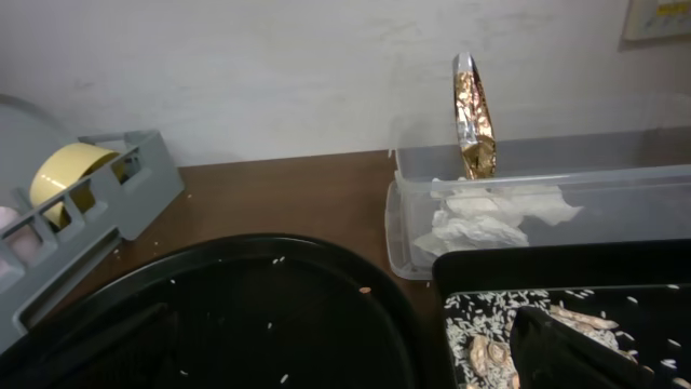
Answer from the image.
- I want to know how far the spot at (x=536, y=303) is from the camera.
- 29.1 cm.
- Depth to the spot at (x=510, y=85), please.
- 54.5 cm.
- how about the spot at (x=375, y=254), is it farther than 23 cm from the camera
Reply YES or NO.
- YES.
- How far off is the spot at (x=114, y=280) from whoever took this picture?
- 36.6 cm.
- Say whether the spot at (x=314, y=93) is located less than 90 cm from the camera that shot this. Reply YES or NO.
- YES.
